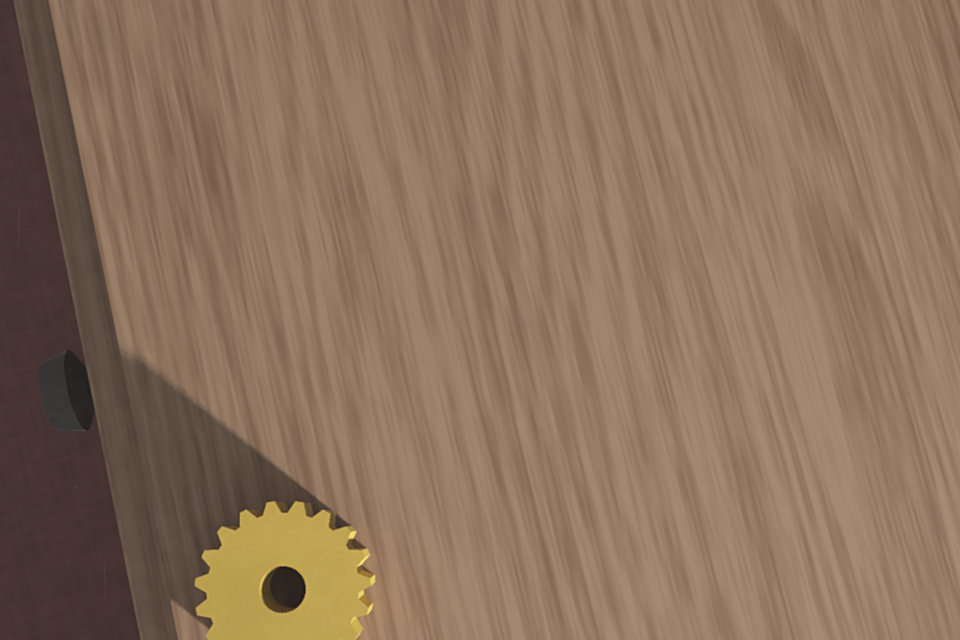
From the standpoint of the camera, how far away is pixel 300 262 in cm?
37.9

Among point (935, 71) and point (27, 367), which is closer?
point (935, 71)

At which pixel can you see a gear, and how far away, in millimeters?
(299, 548), 346 millimeters

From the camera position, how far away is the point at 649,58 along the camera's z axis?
39.0 cm

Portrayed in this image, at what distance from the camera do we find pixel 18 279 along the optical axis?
0.658m

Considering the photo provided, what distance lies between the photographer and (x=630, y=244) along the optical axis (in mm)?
382

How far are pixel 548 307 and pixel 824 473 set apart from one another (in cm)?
9.0

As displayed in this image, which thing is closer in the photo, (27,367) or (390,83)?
(390,83)

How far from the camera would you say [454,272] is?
38.0 centimetres

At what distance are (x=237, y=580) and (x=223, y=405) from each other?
0.172ft

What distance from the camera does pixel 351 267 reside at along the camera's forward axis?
379 mm

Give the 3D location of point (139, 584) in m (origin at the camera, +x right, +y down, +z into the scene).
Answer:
(-0.095, 0.074, 0.372)

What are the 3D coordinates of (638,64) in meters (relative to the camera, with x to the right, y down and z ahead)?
(0.046, -0.075, 0.390)

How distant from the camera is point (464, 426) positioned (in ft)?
1.224

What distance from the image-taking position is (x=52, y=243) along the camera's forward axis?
0.661 metres

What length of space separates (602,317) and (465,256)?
0.140 ft

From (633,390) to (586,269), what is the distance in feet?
0.121
